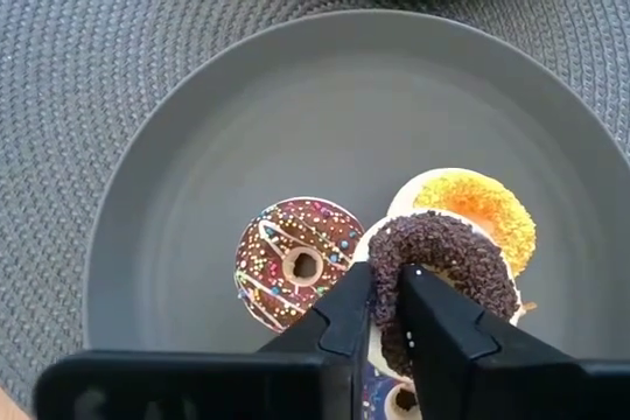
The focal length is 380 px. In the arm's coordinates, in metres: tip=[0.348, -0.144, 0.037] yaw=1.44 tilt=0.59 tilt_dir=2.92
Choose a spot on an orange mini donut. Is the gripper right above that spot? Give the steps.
Orange mini donut: pixel (475, 209)
Where the gripper would land: (362, 286)
Offset right in the picture ~ 0.036 m
Offset up in the picture ~ 0.025 m
Picture right, in the arm's axes = (cos(yaw), sin(yaw)) = (cos(1.44), sin(1.44)) = (0.130, 0.991)
Picture up, in the arm's axes = (-sin(yaw), cos(yaw)) = (-0.991, 0.130)
Move = offset right * picture right + offset up * picture up = 0.036 * (0.130, 0.991) + 0.025 * (-0.991, 0.130) = (-0.020, 0.039) m
Target = tip + move = (0.348, -0.144) + (-0.020, 0.039) = (0.328, -0.105) m
Length of the move = sqrt((-0.020)**2 + 0.039**2) = 0.044 m
Lined up (within 0.02 m)? 0.044 >= 0.02, so no
